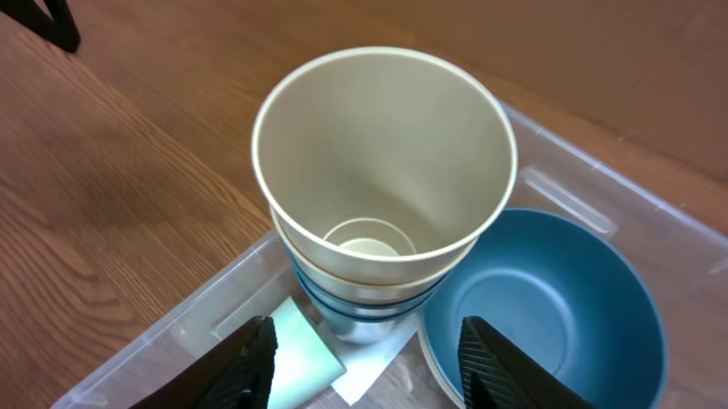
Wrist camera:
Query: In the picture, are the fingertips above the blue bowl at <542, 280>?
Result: No.
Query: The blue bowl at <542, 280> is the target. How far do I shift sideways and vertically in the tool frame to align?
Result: 0.163 metres right / 0.131 metres down.
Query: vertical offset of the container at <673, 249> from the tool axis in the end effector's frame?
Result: 0.135 metres down.
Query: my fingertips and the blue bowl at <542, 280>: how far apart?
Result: About 0.292 metres.
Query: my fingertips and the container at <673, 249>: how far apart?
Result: About 0.445 metres.
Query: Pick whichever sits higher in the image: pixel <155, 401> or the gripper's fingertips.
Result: The gripper's fingertips.
